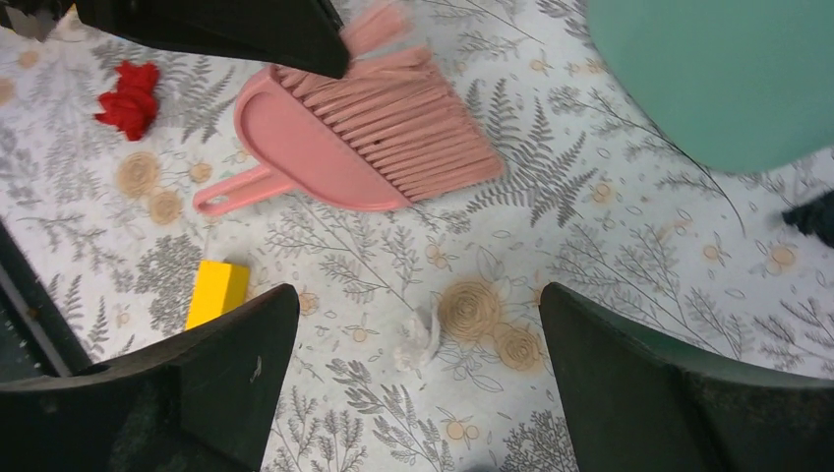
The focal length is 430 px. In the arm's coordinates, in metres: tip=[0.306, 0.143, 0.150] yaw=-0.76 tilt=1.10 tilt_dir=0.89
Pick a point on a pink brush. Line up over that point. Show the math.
Pink brush: pixel (369, 140)
Going straight down, the gripper lands at: (452, 314)
Offset right in the image ~ -0.031 m
Offset up in the image ~ 0.079 m
Image right, in the arm's axes = (cos(yaw), sin(yaw)) = (cos(-0.76), sin(-0.76)) = (0.725, -0.689)
Image up, in the arm's axes = (-sin(yaw), cos(yaw)) = (0.689, 0.725)
Move = offset right * image right + offset up * image up = -0.031 * (0.725, -0.689) + 0.079 * (0.689, 0.725) = (0.032, 0.079) m
Target = tip + move = (0.306, 0.143) + (0.032, 0.079) = (0.338, 0.222) m
Length of the move = sqrt(0.032**2 + 0.079**2) = 0.085 m
Lined up already (within 0.02 m)? 0.085 >= 0.02, so no
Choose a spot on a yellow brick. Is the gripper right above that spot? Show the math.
Yellow brick: pixel (221, 282)
Going straight down, the gripper lands at: (452, 314)
Offset right in the image ~ -0.156 m
Offset up in the image ~ 0.021 m
Image right, in the arm's axes = (cos(yaw), sin(yaw)) = (cos(-0.76), sin(-0.76)) = (0.725, -0.689)
Image up, in the arm's axes = (-sin(yaw), cos(yaw)) = (0.689, 0.725)
Move = offset right * image right + offset up * image up = -0.156 * (0.725, -0.689) + 0.021 * (0.689, 0.725) = (-0.099, 0.123) m
Target = tip + move = (0.306, 0.143) + (-0.099, 0.123) = (0.207, 0.266) m
Length of the move = sqrt((-0.099)**2 + 0.123**2) = 0.158 m
Lined up (within 0.02 m)? 0.158 >= 0.02, so no
